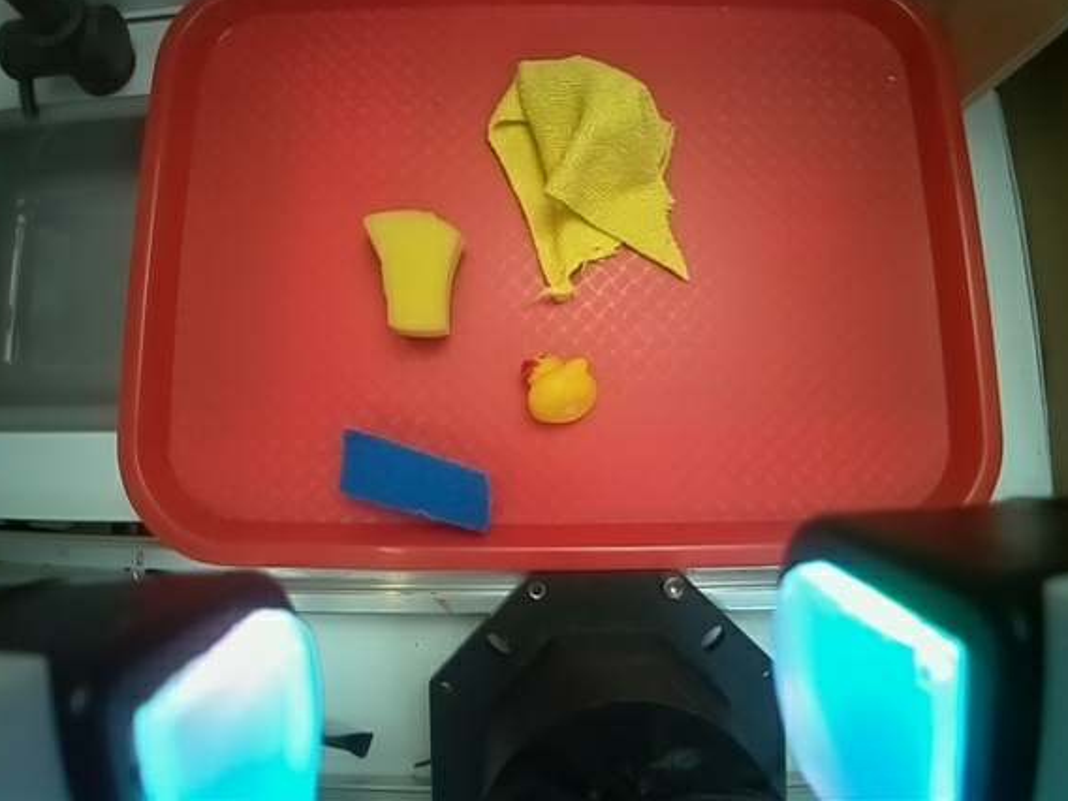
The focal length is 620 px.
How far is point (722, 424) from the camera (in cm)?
29.5
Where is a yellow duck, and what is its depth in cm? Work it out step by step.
Pixel: (559, 390)
Edges: (527, 390), (596, 390)
Size in pixels = 596 − 527 = 69 px
Real size ≈ 3.2 cm
Distance = focal length × real size ÷ size in pixels = 620 × 3.2 ÷ 69 = 28.8 cm
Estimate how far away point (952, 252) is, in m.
0.30
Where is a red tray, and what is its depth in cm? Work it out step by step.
Pixel: (920, 273)
Edges: (134, 265), (980, 265)
Size in pixels = 980 − 134 = 846 px
Real size ≈ 40.9 cm
Distance = focal length × real size ÷ size in pixels = 620 × 40.9 ÷ 846 = 30.0 cm
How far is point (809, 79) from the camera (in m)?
0.32
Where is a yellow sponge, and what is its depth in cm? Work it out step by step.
Pixel: (416, 273)
Edges: (413, 211), (413, 335)
Size in pixels = 335 − 211 = 124 px
Real size ≈ 5.8 cm
Distance = focal length × real size ÷ size in pixels = 620 × 5.8 ÷ 124 = 29.0 cm
